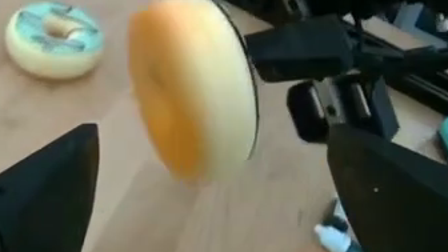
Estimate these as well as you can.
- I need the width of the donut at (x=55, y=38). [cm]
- 8 cm
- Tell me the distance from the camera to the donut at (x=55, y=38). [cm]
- 36 cm
